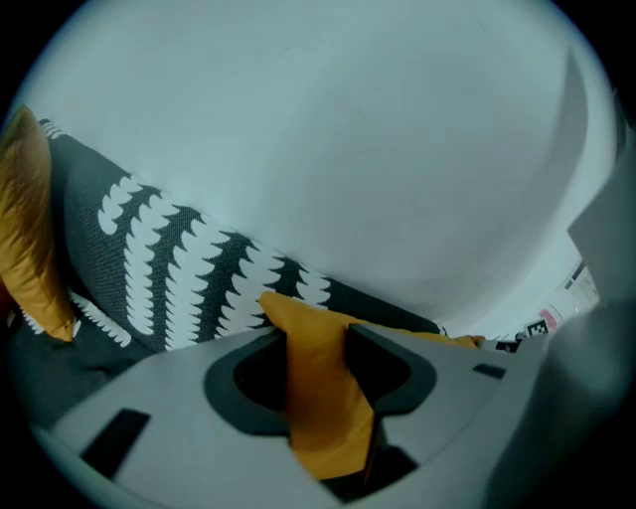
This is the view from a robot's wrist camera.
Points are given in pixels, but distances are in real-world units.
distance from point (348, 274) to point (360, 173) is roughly 0.13 m
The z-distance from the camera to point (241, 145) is 0.11 m.
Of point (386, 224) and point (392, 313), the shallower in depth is point (386, 224).
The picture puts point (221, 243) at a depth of 0.14 m.
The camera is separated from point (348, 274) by 0.21 m.
